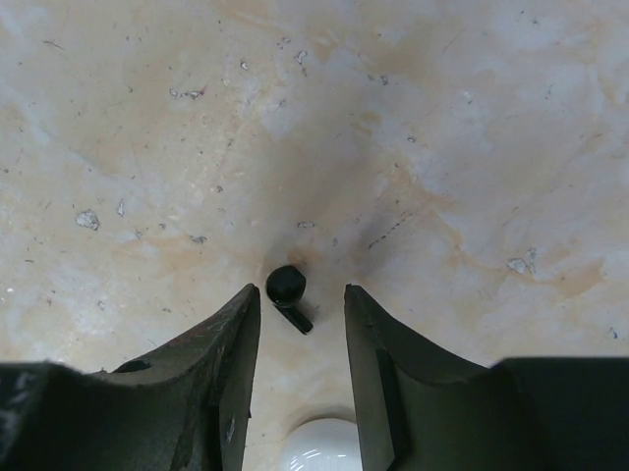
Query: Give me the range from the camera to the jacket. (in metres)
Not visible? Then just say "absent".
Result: absent
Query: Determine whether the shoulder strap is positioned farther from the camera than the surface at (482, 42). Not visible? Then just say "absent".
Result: absent
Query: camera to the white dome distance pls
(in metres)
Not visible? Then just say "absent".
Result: ~0.174 meters
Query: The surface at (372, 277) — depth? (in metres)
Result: ~0.156 meters
